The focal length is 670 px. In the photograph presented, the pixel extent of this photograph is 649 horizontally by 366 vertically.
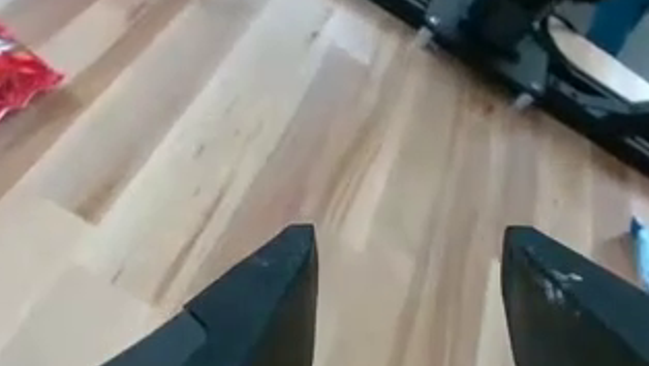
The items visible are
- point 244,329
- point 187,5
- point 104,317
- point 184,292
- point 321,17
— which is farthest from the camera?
point 321,17

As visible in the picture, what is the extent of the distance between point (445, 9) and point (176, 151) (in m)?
0.305

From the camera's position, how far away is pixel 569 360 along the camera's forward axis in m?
0.079

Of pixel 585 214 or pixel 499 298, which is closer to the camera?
pixel 499 298

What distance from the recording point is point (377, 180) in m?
0.450

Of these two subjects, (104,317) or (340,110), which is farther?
(340,110)

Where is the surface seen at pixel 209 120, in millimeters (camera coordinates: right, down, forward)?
(-70, -39, 415)

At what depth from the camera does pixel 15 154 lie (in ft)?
1.123

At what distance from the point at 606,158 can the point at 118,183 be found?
1.461ft

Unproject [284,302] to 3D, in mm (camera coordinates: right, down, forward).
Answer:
(-4, 14, 78)

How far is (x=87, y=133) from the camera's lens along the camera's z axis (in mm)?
370

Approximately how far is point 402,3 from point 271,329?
542 millimetres

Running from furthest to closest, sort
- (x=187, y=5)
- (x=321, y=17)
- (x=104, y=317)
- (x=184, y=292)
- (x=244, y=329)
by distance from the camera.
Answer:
(x=321, y=17), (x=187, y=5), (x=184, y=292), (x=104, y=317), (x=244, y=329)

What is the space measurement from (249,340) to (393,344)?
0.322 meters

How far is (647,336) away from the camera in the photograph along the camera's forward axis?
6.9 centimetres

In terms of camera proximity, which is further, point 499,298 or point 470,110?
point 470,110

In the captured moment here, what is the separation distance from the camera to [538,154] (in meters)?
0.557

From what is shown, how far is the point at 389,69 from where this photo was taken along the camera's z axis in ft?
1.756

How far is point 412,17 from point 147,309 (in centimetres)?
36.7

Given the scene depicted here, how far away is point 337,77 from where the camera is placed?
49.7 centimetres

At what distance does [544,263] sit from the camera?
0.291ft

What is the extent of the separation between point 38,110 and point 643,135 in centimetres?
50.1

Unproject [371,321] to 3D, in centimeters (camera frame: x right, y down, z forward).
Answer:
(2.7, 7.7, 38.1)
